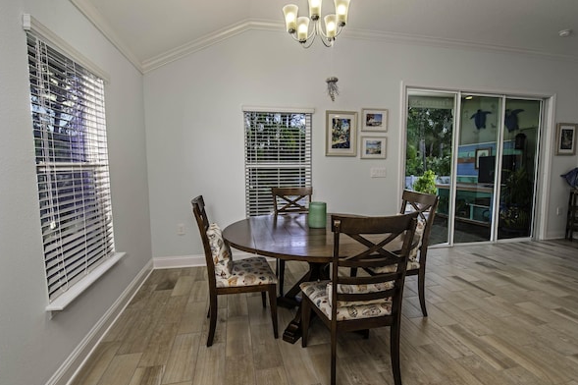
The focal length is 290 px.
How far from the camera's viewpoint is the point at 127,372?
5.45ft

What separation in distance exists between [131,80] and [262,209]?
1911 millimetres

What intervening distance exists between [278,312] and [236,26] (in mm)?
2984

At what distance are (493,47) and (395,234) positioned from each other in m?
3.96

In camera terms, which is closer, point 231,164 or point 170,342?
point 170,342

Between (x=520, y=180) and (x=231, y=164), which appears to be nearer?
(x=231, y=164)

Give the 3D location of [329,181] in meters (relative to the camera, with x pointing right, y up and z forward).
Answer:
(0.51, 0.14, 3.60)

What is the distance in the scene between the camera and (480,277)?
2998mm

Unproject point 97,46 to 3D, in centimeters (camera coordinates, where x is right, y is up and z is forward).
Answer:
(-139, 106, 208)

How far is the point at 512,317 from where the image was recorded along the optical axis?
2.21 metres

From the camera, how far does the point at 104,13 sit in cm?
206

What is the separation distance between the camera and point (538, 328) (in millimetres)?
2066

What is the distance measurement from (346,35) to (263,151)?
173cm

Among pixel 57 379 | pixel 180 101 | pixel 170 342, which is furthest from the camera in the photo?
pixel 180 101

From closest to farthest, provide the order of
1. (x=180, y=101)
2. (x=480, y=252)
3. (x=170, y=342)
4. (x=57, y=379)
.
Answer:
1. (x=57, y=379)
2. (x=170, y=342)
3. (x=180, y=101)
4. (x=480, y=252)

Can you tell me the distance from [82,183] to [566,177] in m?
6.10

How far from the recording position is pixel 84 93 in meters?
1.91

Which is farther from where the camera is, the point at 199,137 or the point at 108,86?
the point at 199,137

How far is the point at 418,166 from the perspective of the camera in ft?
12.8

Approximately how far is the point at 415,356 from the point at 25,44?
2680 millimetres

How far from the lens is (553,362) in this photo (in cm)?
171

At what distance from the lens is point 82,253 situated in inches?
71.8

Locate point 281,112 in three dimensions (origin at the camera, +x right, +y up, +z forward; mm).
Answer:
(-93, 950, 3390)
